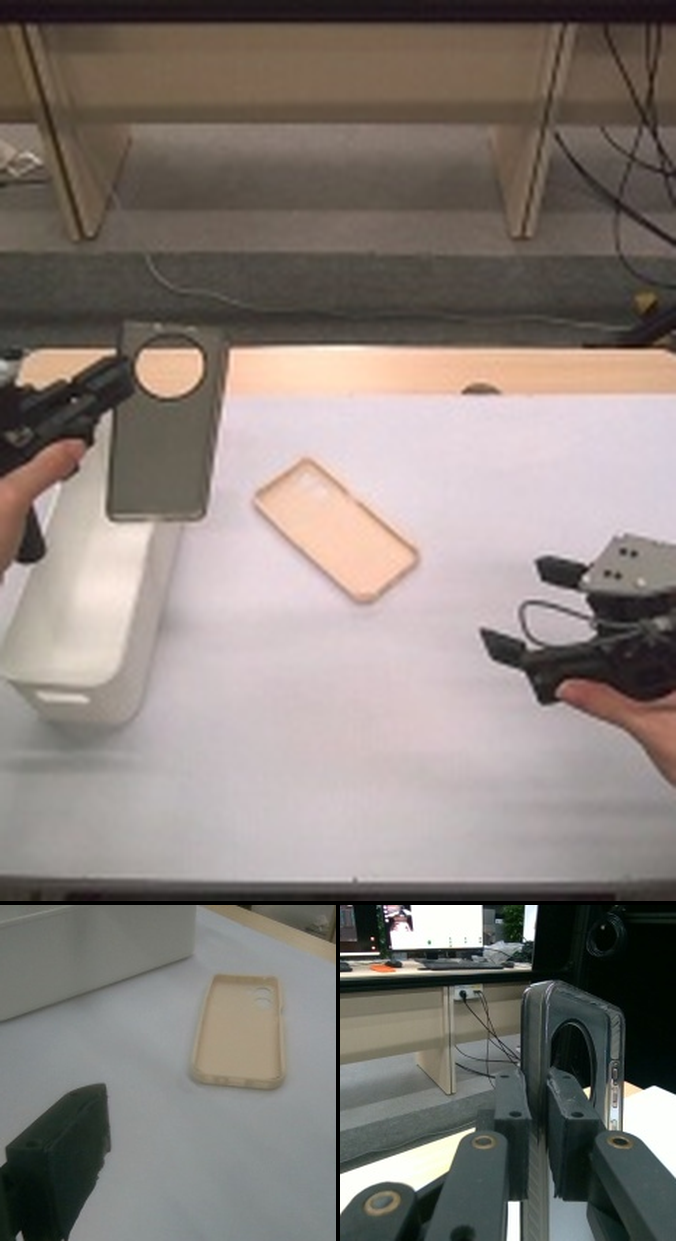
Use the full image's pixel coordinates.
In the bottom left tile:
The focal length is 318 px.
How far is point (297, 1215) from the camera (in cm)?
19.5
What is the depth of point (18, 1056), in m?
0.294
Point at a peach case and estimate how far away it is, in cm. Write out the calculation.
Location: (242, 1030)
Edge pixels: (197, 1029), (282, 1033)
Apparent size = sqrt((282 - 197)**2 + (1033 - 1029)**2) = 85 px
Physical size ~ 8.4 cm
Distance from the camera = focal length * physical size / apparent size = 318 * 8.4 / 85 = 31.4 cm
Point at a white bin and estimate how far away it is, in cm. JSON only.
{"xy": [47, 949], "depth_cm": 30.6}
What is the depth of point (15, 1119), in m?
0.246
